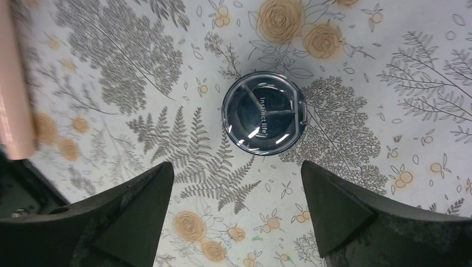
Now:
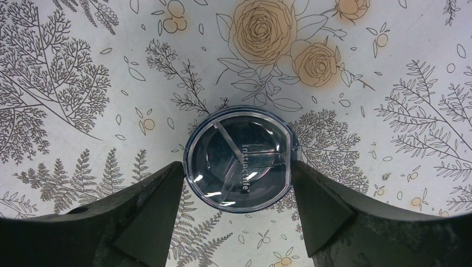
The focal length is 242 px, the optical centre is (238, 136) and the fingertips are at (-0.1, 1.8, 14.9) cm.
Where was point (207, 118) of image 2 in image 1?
[237, 80]
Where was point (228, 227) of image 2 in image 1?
[257, 174]
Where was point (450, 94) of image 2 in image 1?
[455, 59]
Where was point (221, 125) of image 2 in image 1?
[246, 85]
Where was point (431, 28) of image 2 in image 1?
[423, 3]
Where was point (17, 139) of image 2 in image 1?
[130, 99]
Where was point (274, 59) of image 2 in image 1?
[288, 39]
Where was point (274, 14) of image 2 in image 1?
[287, 8]
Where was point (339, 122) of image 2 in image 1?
[346, 87]
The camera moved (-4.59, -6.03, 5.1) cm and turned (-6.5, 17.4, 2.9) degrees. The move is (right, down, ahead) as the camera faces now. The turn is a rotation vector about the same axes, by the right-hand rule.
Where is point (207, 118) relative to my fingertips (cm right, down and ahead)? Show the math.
In image 1: (237, 80)
Lens distortion: small
With the camera's turn undone = (237, 80) rotated by (6.5, -17.4, -2.9) degrees = (156, 48)
Shift in y = 48 - 118 = -70 px
Pixels from centre = 48 - 136 = -88 px
Depth = (focal length * move down - pixels from centre * move ahead) / shift = (242 * (-6.03) - (-88) * 5.1) / (-70) = (-1459.26 - (-448.8)) / (-70) = -1010.46 / (-70) = 14.4 cm
Right of the camera = (x - centre x) * depth / focal length = (207 - 238) * 14.4 / 242 = -1.8 cm
Down from the camera = (y - centre y) * depth / focal length = (118 - 136) * 14.4 / 242 = -1.1 cm
Offset = (right, down, depth) - fingertips = (-1.8, -1.1, 14.4) - (-0.1, 1.8, 14.9) = (-1.7, -2.9, -0.5) cm
Between the fingers? no
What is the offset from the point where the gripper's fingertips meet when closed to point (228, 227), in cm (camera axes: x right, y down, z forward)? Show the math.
In image 1: (257, 174)
Lens distortion: small
With the camera's turn undone = (257, 174) rotated by (6.5, -17.4, -2.9) degrees = (184, 147)
Shift in y = 147 - 227 = -80 px
Pixels from centre = 147 - 136 = 11 px
Depth = (focal length * move down - pixels from centre * move ahead) / shift = (242 * (-6.03) - 11 * 5.1) / (-80) = (-1459.26 - 56.1) / (-80) = -1515.36 / (-80) = 18.9 cm
Right of the camera = (x - centre x) * depth / focal length = (228 - 238) * 18.9 / 242 = -0.8 cm
Down from the camera = (y - centre y) * depth / focal length = (227 - 136) * 18.9 / 242 = 7.1 cm
Offset = (right, down, depth) - fingertips = (-0.8, 7.1, 18.9) - (-0.1, 1.8, 14.9) = (-0.7, 5.3, 4.0) cm
Between the fingers? no
